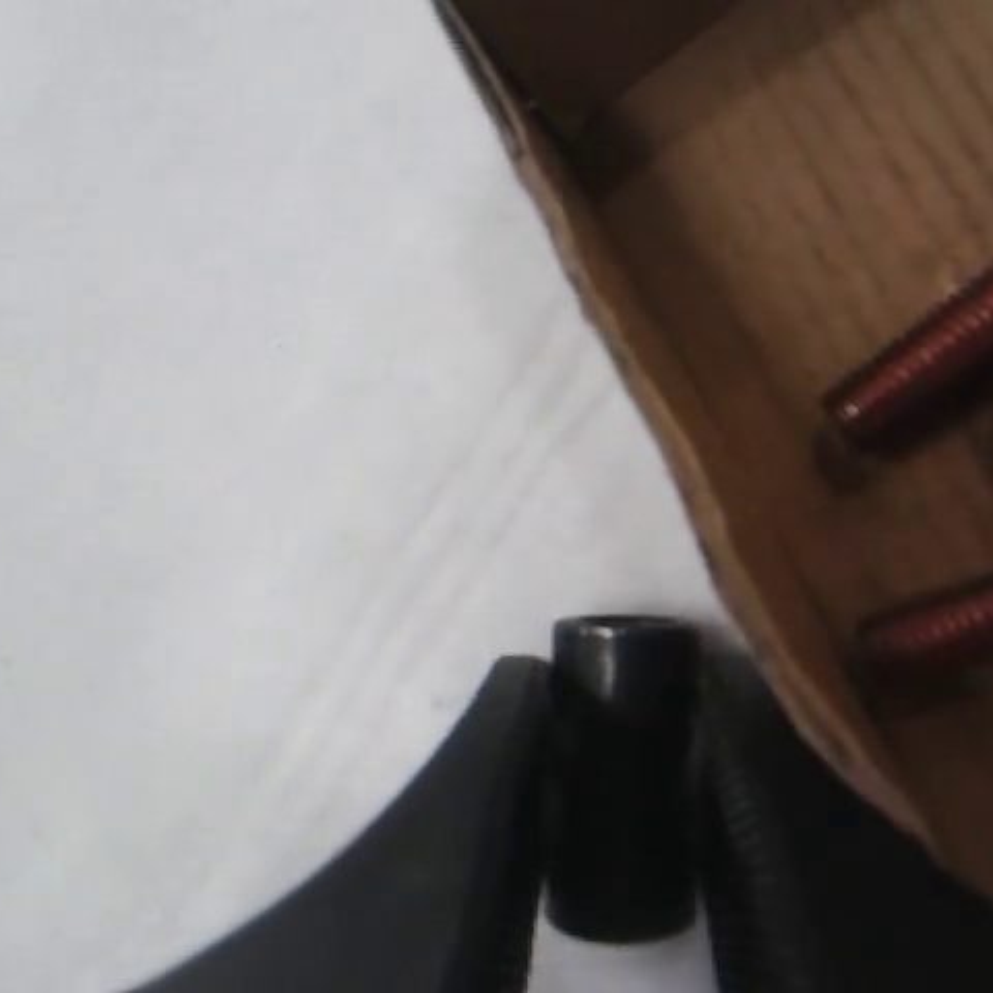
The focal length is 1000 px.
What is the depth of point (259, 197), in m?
0.145
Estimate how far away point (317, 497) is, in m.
0.139
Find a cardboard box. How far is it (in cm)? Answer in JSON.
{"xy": [795, 249], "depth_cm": 12.5}
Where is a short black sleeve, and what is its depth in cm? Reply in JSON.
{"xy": [621, 776], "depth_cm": 10.6}
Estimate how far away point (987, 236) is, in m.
0.119
